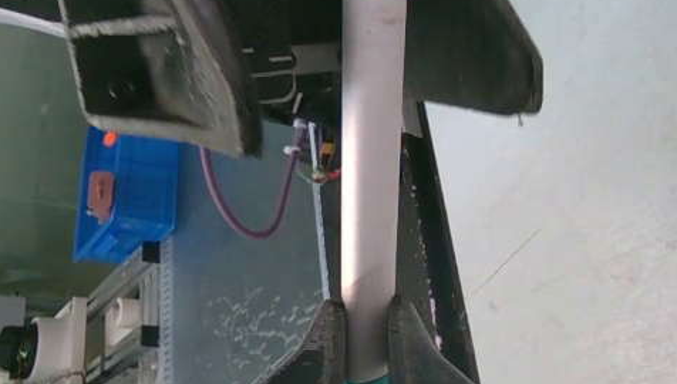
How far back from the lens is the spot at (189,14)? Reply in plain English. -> From where the picture was taken, the spot at (189,14) is about 4.7 inches away.
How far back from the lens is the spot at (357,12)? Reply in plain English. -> From where the picture was taken, the spot at (357,12) is about 4.8 inches away.
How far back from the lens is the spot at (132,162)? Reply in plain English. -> From where the picture was taken, the spot at (132,162) is about 33.3 inches away.
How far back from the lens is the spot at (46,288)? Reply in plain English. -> From where the picture was taken, the spot at (46,288) is about 85.8 inches away.
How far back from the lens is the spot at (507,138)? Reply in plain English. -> From where the picture was taken, the spot at (507,138) is about 16.7 inches away.
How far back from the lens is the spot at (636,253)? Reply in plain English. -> From where the picture was taken, the spot at (636,253) is about 13.0 inches away.
